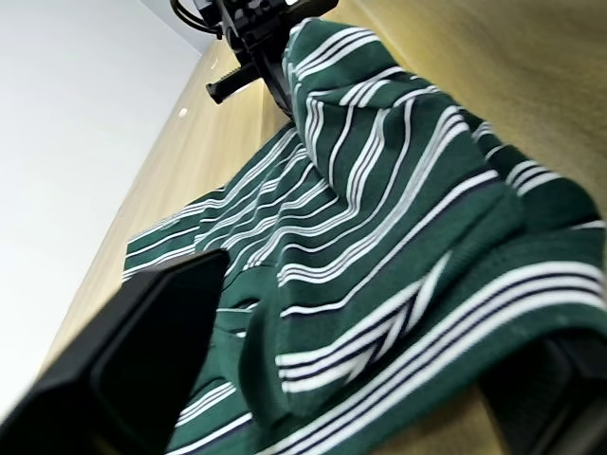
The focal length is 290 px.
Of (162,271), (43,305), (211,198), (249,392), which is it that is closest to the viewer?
(162,271)

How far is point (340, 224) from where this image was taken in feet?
0.44

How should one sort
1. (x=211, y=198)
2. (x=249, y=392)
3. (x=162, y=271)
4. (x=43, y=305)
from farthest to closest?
(x=43, y=305) → (x=211, y=198) → (x=249, y=392) → (x=162, y=271)

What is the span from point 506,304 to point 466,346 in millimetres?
13

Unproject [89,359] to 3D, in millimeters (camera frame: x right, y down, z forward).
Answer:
(-37, 20, 48)

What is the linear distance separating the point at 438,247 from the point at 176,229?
27.3cm

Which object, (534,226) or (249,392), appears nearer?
(534,226)

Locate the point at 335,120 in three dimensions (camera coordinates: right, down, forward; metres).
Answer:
(0.012, -0.059, 0.138)

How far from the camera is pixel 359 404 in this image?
0.08 m

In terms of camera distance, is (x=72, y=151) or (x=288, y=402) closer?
(x=288, y=402)

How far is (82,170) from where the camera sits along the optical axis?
0.65 m

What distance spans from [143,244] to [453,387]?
13.13 inches

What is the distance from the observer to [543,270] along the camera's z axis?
62 millimetres

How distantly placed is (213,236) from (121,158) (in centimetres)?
63.3

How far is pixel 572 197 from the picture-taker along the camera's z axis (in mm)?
79

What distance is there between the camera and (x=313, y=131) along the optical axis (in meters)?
0.15

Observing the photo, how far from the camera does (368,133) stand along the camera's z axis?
0.421 ft

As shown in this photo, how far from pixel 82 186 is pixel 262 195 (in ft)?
2.03

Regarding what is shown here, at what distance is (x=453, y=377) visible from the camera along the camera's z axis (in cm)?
6.7

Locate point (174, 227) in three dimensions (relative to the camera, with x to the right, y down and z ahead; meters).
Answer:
(-0.141, -0.017, 0.299)

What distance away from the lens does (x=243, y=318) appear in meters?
0.13

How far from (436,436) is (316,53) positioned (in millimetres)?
168

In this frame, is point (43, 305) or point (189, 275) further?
point (43, 305)
